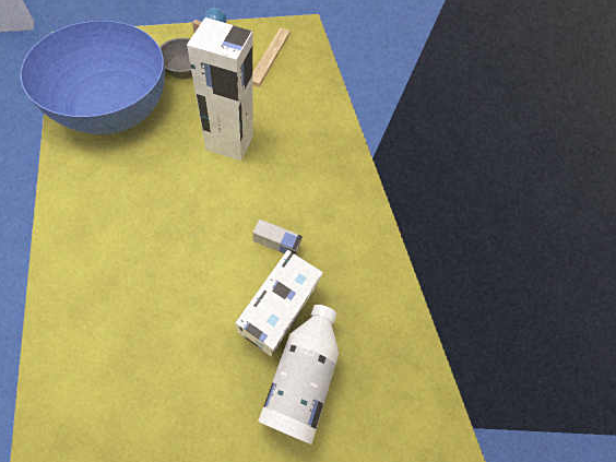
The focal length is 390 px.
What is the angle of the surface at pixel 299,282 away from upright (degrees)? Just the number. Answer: 90
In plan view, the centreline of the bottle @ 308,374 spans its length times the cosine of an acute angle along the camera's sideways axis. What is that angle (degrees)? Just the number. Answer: 71
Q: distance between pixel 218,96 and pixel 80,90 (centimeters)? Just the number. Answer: 30.4
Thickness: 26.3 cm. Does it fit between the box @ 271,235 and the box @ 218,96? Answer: Nope.
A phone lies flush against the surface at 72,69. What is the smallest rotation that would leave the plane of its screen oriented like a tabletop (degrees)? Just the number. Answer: 56
